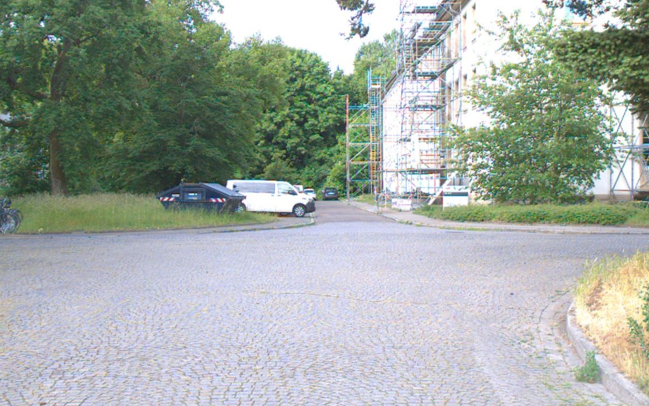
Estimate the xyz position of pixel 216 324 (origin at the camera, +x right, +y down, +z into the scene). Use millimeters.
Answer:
(-1215, 1309, 10697)

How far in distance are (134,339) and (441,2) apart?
1827 inches

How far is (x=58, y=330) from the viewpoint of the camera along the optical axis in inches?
417

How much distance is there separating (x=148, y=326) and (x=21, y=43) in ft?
146

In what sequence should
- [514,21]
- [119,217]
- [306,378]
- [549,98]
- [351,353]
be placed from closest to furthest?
[306,378]
[351,353]
[119,217]
[549,98]
[514,21]

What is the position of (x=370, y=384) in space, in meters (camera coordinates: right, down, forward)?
(0.36, 1.37, 7.52)

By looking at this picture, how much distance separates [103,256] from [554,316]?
12.9m

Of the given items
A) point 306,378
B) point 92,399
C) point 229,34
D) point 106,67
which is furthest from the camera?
point 229,34

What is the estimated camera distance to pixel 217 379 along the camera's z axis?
770 centimetres

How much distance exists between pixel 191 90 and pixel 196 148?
5.45 m

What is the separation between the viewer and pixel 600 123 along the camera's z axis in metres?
41.1

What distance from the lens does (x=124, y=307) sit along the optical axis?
1223 centimetres

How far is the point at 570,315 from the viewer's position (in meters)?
11.6

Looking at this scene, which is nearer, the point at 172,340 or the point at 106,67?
the point at 172,340

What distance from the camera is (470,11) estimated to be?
5285 cm

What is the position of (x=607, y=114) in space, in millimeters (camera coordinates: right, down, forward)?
(14183, -4193, 47206)

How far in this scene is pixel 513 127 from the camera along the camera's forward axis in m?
40.2

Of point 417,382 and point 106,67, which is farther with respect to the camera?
point 106,67

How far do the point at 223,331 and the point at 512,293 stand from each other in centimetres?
526

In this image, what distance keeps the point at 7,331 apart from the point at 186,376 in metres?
3.74

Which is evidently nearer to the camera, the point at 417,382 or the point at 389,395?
the point at 389,395

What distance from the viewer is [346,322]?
10620mm

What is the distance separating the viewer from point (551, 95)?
131 feet
